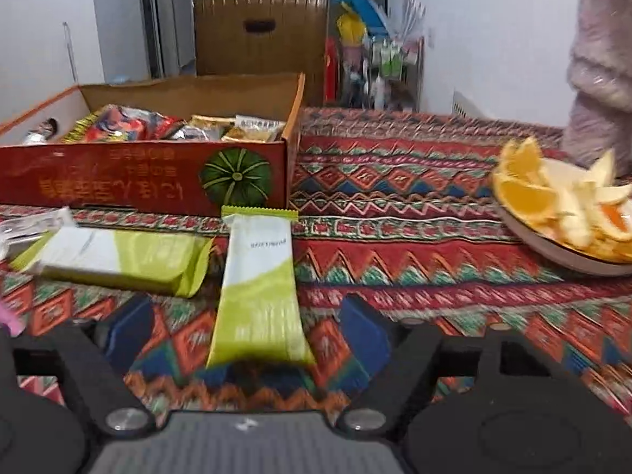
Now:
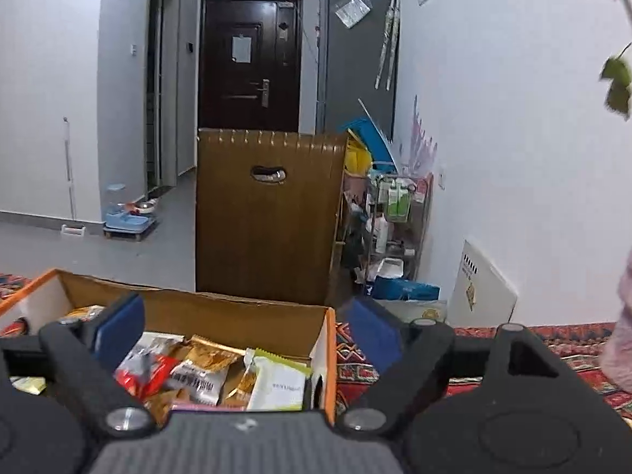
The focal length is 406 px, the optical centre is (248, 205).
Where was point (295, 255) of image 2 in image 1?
hidden
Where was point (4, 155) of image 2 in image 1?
[8, 70]
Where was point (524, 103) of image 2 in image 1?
out of view
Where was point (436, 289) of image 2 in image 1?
hidden
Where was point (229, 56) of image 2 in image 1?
out of view
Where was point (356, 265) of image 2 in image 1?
hidden
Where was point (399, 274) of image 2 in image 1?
hidden
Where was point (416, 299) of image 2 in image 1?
hidden
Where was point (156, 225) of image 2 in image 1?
hidden
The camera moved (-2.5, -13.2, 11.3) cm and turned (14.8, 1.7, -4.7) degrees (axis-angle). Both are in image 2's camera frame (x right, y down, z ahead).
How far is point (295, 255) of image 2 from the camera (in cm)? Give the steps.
Same point in image 1: hidden, so can't triangulate
Depth ~ 105.7 cm
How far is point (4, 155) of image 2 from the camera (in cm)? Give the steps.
Same point in image 1: (8, 70)
Lens distortion: too large to triangulate
Depth ~ 271.8 cm
